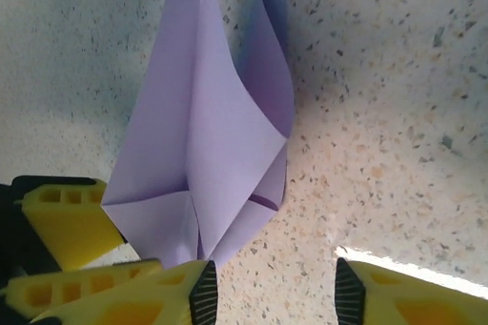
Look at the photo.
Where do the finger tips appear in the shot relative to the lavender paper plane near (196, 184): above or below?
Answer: Below.
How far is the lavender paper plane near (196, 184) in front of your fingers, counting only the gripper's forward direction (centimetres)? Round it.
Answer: Around 7 cm.
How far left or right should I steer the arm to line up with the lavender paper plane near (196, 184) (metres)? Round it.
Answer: 0.03 m to the left.
